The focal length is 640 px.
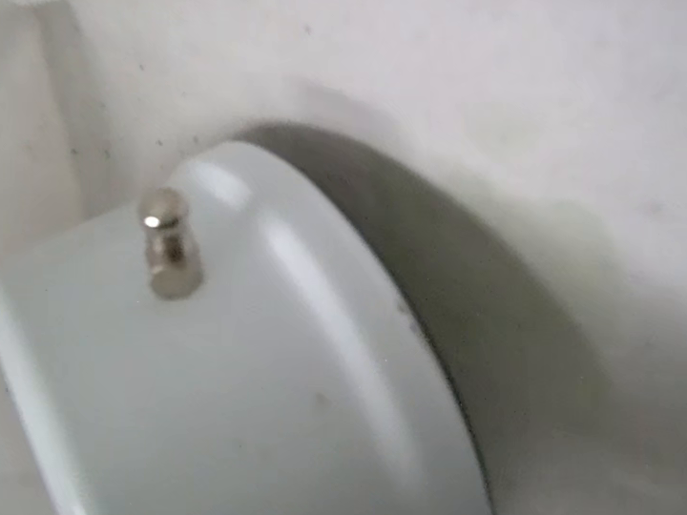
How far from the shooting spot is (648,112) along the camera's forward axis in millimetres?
66

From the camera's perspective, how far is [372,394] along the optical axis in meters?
0.083

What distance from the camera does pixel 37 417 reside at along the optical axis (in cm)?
7.8

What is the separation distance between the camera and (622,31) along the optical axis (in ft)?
0.205

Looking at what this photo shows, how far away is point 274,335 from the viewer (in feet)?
0.277

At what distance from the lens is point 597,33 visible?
64 mm

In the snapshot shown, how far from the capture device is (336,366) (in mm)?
84

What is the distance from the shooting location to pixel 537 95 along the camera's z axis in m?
0.073

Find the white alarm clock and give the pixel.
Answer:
[237, 406]
